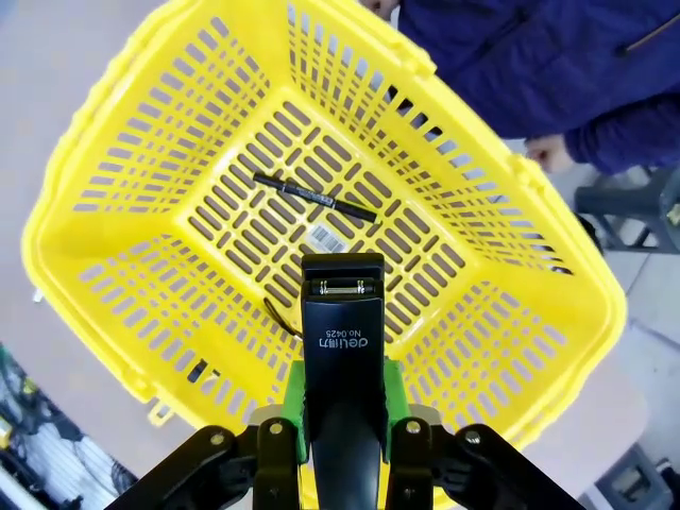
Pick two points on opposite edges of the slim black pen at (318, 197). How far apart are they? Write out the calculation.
Actual size ≈ 12.6 cm
Edges: (253, 175), (375, 218)
Apparent size = √((375 - 253)² + (218 - 175)²) = 129 px
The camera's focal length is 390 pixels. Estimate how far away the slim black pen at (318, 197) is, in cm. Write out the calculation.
Depth = focal length × actual size / apparent size = 390 × 12.6 / 129 = 38.1 cm
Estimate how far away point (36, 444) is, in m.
0.619
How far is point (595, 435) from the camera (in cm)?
44.5
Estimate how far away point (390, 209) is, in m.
0.377
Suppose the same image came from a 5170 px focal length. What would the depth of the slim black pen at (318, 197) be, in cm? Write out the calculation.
Depth = focal length × actual size / apparent size = 5170 × 12.6 / 129 = 505.0 cm
